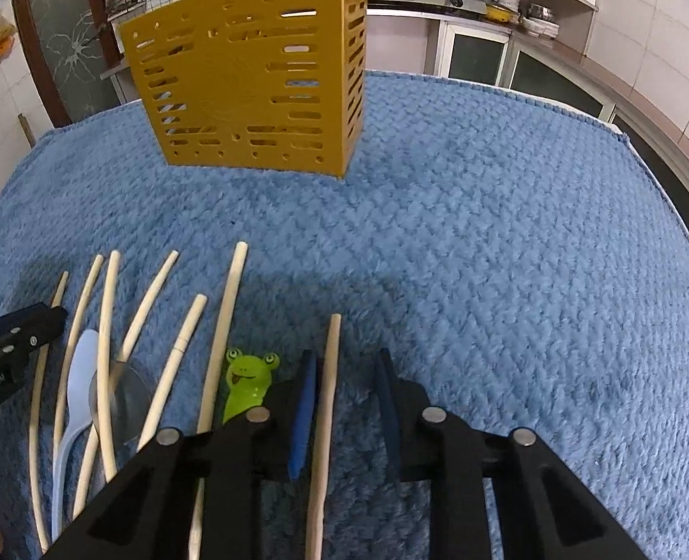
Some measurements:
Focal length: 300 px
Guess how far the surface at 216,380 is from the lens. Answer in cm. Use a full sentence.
From the lens, the surface at 216,380 is about 11.8cm away.
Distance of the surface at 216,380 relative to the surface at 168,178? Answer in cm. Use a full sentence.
The real-world distance between the surface at 168,178 and the surface at 216,380 is approximately 16.8cm.
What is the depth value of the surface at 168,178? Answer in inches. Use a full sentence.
The range from the camera to the surface at 168,178 is 7.8in.
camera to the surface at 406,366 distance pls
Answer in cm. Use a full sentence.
The distance between the lens and the surface at 406,366 is 12.5cm.
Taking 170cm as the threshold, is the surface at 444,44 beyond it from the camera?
nope
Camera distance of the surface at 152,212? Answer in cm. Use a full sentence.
The distance between the lens and the surface at 152,212 is 17.8cm.
